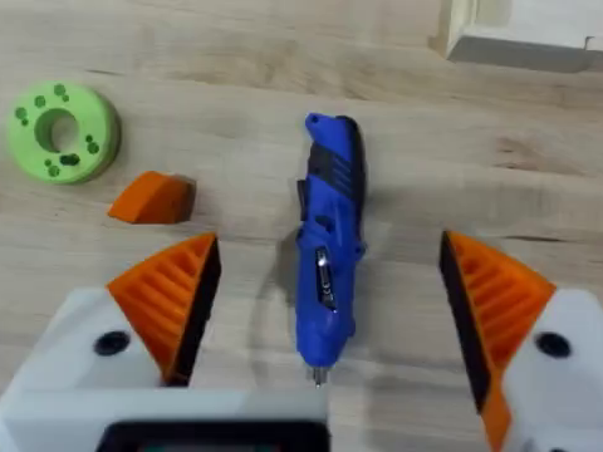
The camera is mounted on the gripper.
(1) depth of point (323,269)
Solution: About 35.6cm.
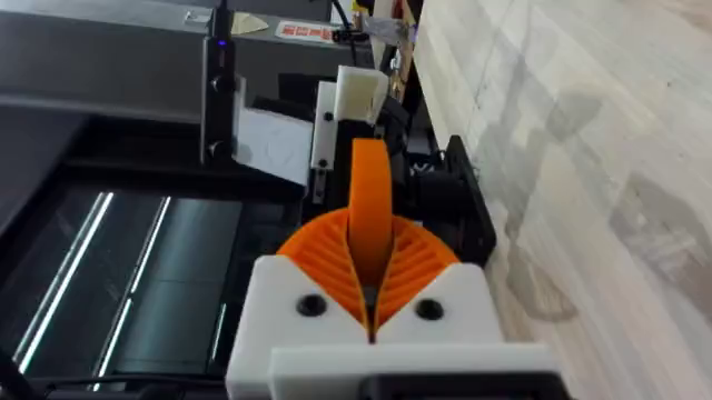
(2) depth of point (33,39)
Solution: About 297.4cm.
